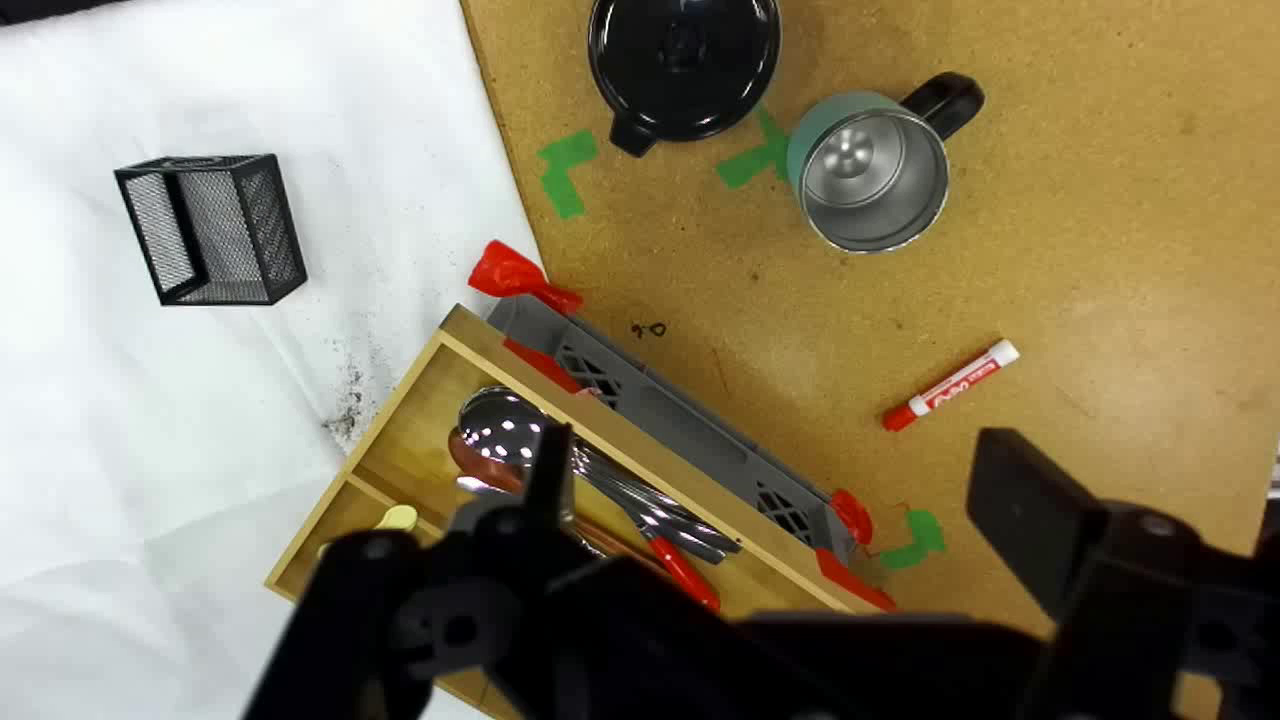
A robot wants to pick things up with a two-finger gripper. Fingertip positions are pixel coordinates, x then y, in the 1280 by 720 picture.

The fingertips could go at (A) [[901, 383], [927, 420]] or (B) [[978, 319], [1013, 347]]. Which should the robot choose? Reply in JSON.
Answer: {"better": "A", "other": "off_balance"}

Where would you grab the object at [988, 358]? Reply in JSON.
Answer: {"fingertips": [[925, 362], [958, 402]]}

